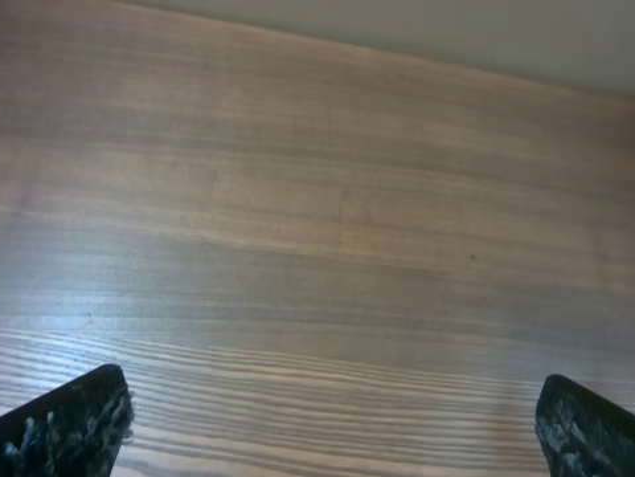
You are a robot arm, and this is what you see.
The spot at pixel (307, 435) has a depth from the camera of 17.0 in.
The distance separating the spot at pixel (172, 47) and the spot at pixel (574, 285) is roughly 25.9 in.
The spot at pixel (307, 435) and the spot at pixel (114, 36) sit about 23.6 in from each other.
